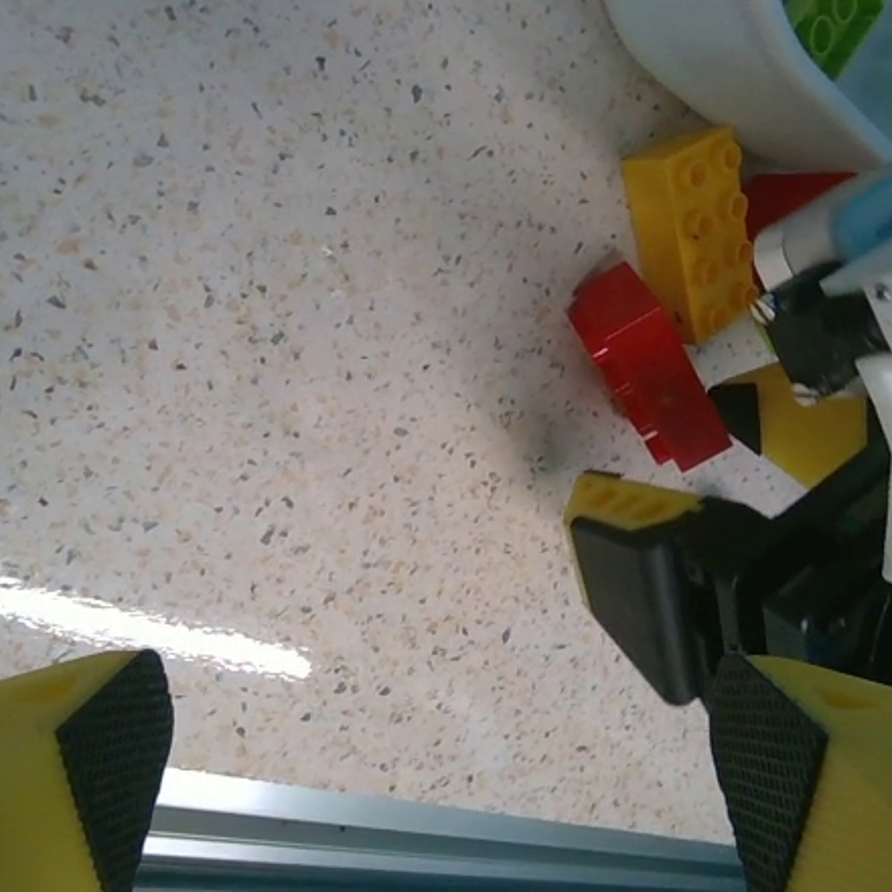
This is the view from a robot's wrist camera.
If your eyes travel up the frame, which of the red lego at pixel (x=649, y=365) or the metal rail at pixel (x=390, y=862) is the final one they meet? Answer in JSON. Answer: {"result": "the red lego"}
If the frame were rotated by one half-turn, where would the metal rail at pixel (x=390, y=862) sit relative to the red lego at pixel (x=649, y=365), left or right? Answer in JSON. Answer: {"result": "right"}
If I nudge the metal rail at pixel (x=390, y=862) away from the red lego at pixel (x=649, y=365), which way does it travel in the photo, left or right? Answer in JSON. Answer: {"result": "left"}
